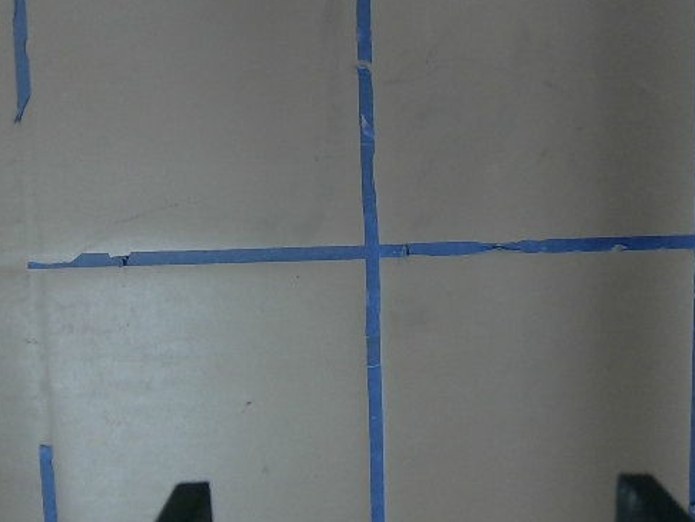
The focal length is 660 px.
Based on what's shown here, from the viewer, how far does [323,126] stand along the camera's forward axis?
0.47m

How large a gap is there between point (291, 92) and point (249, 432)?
24.9cm

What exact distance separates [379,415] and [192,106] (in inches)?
10.26

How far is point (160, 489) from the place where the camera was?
0.50m

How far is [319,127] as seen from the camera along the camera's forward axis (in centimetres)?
47.2

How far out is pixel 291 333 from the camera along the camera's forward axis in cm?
48.5

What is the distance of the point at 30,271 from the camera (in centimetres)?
48.6

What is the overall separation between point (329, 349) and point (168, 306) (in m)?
0.12

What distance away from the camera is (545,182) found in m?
0.47

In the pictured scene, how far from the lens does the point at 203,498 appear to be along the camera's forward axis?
14.1 centimetres

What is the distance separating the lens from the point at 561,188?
0.47 metres

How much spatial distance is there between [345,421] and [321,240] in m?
0.13

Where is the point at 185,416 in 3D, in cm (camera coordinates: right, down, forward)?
(-11.9, 11.5, 49.3)

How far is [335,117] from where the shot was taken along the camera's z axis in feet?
1.54

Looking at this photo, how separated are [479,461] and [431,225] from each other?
178 mm

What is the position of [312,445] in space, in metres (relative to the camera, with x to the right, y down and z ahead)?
(-0.026, 0.136, 0.492)

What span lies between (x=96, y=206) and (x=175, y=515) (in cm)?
39.0

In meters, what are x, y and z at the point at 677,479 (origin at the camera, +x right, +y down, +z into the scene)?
(0.244, 0.162, 0.488)
